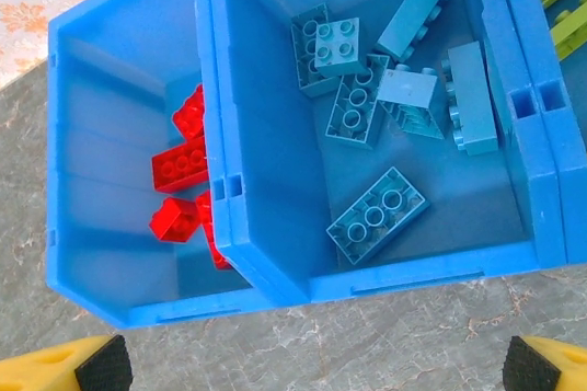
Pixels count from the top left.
Turned upside down, would this picture show the longer light blue brick at (409, 27) on the gripper's left?
Answer: yes
If this picture were rotated 90 degrees clockwise, which of the longer light blue brick at (409, 27) or the square light blue brick at (413, 96) would be further left?
Answer: the square light blue brick
In an image editor, if I drag the square light blue brick at (413, 96) horizontally until it overlaps the gripper, which direction, right or left, do I drag?
Answer: left
Suppose a toy car drives from the square light blue brick at (413, 96) straight to the photo's left side. Does it have to cross the middle of the photo?
Answer: yes
